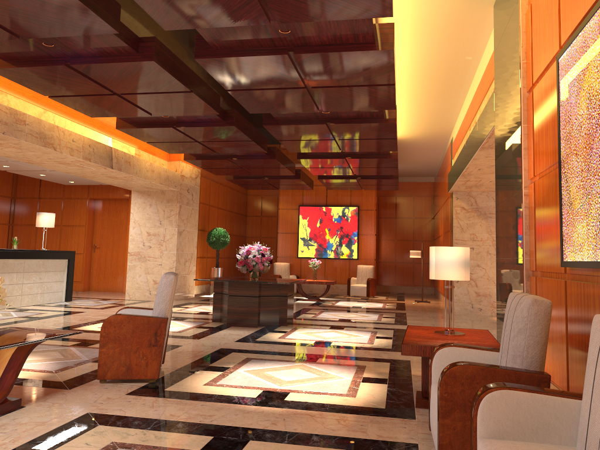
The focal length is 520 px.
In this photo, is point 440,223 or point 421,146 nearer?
point 421,146

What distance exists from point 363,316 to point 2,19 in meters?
8.07

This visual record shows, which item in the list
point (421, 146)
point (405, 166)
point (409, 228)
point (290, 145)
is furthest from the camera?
point (409, 228)

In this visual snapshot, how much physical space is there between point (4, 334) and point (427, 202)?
638 inches

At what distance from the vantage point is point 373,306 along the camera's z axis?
12.9 metres

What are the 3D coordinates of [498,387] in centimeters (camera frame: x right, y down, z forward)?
(89, 83, 234)

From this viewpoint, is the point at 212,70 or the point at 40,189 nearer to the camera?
the point at 212,70

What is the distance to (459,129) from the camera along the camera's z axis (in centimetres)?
1053

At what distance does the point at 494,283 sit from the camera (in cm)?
1141

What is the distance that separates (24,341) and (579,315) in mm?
3745

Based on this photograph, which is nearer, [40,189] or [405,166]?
[40,189]

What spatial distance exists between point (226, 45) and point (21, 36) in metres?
2.04

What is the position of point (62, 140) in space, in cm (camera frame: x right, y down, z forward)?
(-391, -104, 855)

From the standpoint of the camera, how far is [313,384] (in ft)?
15.5

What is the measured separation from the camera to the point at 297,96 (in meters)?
6.92

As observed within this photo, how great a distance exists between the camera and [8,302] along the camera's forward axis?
395 inches

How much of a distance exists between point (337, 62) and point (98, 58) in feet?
8.99

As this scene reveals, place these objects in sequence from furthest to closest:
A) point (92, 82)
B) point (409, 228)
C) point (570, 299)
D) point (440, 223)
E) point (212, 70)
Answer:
point (409, 228) → point (440, 223) → point (92, 82) → point (212, 70) → point (570, 299)

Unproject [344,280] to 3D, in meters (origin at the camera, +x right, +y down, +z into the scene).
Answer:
(1.42, 2.45, 16.71)

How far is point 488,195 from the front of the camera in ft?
38.2

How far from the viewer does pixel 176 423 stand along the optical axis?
351cm

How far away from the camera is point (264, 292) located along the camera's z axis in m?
8.58

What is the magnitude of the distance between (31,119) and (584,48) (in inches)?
294
